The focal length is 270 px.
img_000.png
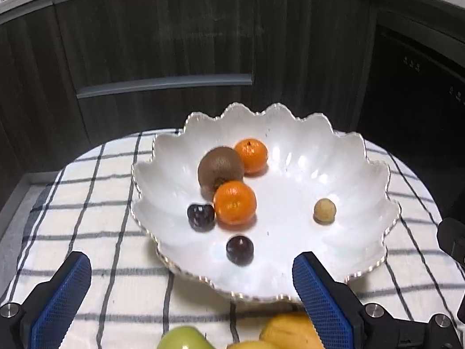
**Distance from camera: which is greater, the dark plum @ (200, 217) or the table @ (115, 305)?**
the dark plum

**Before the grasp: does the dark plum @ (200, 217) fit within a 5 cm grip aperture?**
yes

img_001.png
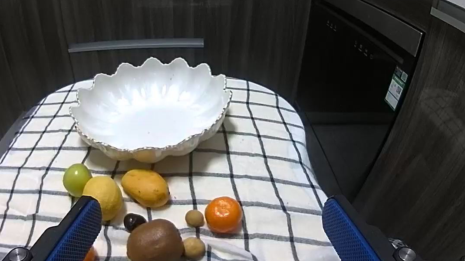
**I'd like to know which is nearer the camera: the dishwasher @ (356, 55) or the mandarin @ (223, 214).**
the mandarin

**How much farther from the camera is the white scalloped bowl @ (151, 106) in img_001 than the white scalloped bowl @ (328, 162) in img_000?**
20.0 cm

